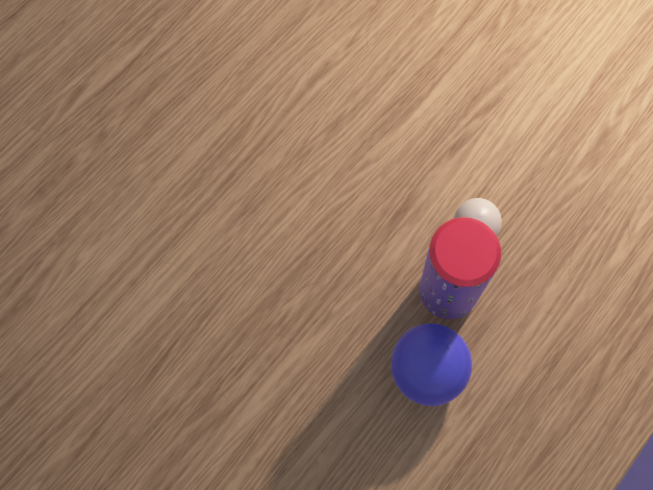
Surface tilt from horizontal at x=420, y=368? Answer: 24°
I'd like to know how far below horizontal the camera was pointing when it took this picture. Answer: 73°
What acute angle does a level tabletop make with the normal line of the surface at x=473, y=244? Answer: 90°
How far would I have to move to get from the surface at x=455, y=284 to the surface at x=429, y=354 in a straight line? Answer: 8 cm
